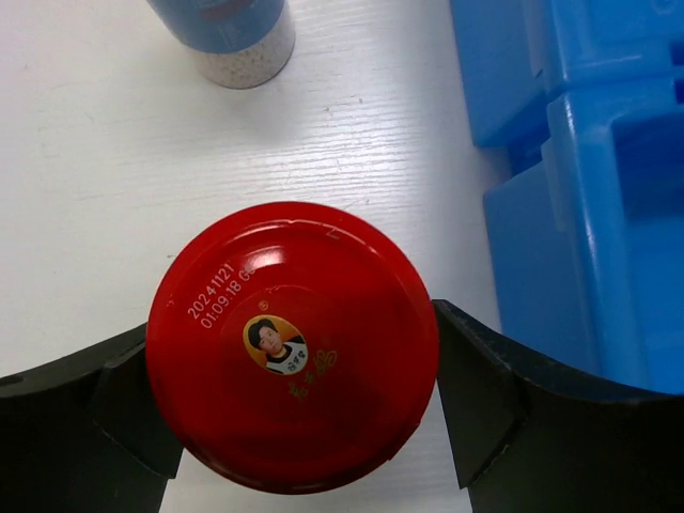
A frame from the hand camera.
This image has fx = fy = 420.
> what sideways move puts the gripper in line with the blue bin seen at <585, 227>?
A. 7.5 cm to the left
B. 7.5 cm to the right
B
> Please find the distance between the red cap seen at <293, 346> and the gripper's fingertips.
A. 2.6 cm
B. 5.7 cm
B
